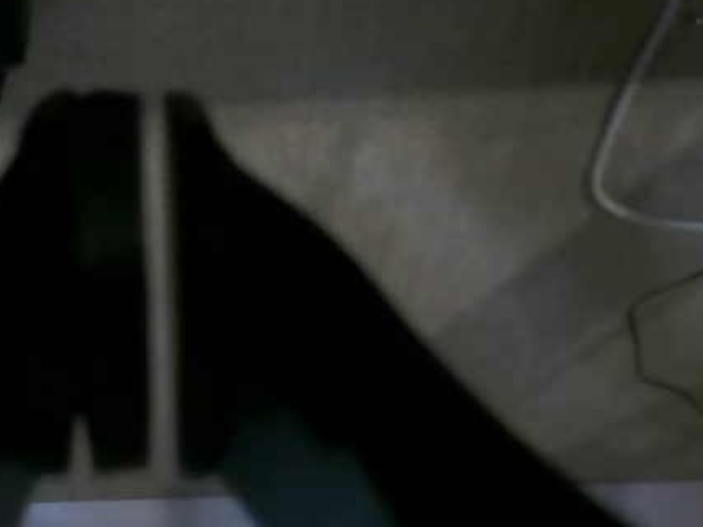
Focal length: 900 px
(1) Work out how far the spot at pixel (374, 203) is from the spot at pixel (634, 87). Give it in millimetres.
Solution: about 234 millimetres
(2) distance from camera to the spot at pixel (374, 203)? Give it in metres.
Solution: about 0.851 metres
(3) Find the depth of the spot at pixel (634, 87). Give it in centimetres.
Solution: about 81.8 centimetres
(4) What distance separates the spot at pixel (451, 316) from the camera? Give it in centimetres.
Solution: about 99.9 centimetres
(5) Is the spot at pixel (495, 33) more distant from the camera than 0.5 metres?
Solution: yes
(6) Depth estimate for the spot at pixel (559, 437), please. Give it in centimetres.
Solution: about 122.4 centimetres
